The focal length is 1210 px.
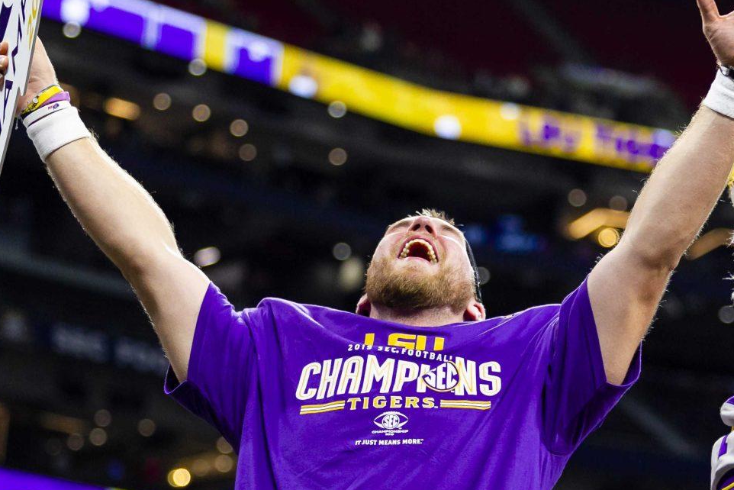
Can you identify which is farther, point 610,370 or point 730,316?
point 730,316

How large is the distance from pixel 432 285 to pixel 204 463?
2119 cm

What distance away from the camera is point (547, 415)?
2.56m

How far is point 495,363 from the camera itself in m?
2.62

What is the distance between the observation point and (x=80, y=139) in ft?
9.39

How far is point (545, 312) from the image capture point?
2.75 meters

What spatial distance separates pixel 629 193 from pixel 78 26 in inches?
441

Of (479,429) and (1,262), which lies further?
(1,262)

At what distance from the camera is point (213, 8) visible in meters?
20.9

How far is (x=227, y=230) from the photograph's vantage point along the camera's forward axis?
77.1 ft

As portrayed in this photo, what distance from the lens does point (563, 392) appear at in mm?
2556

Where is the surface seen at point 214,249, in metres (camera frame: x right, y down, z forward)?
(-2.98, 0.10, 23.59)

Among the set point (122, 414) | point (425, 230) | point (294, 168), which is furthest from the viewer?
point (294, 168)

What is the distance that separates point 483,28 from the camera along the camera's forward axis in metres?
27.3

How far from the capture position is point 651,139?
23.4 m

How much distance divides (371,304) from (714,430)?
66.4ft

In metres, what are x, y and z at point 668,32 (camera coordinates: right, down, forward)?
(7.26, -5.11, 28.92)

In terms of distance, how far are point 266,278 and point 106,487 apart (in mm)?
7363

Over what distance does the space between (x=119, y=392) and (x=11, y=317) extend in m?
2.89

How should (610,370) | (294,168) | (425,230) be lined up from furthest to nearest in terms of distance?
1. (294,168)
2. (425,230)
3. (610,370)

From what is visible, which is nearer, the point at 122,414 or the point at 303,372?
the point at 303,372

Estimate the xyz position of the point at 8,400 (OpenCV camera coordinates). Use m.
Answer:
(-5.79, 2.51, 19.64)

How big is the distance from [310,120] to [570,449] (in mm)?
19642
